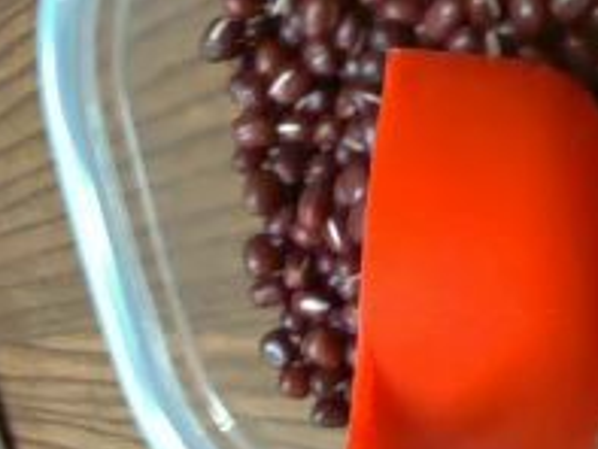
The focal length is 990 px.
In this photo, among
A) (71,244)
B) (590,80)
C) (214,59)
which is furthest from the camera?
(71,244)

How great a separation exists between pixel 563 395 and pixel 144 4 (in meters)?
0.088

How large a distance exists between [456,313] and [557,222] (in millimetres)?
16

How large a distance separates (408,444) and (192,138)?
0.075 m

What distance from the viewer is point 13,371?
1.103 ft

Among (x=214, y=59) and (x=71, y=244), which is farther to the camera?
(x=71, y=244)

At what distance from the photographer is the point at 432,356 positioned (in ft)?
0.363

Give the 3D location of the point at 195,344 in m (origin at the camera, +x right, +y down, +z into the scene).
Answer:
(-0.017, 0.020, 0.165)

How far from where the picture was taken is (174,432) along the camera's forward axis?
0.161 meters

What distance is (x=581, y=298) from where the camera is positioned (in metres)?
0.113

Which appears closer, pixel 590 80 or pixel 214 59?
pixel 590 80

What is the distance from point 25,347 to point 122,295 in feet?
0.586

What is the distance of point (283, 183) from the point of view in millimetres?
167

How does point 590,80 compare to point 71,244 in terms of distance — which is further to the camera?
point 71,244

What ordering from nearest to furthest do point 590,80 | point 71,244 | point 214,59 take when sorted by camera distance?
1. point 590,80
2. point 214,59
3. point 71,244

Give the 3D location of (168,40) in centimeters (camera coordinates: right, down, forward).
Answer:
(-2.1, -3.0, 16.1)

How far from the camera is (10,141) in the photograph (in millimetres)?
305

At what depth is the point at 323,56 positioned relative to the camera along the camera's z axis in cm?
15.6

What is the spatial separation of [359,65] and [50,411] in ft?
0.705

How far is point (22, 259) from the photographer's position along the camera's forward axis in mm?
316

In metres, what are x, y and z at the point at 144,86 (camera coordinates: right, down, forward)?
(-0.025, -0.023, 0.161)

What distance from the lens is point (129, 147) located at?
162 millimetres
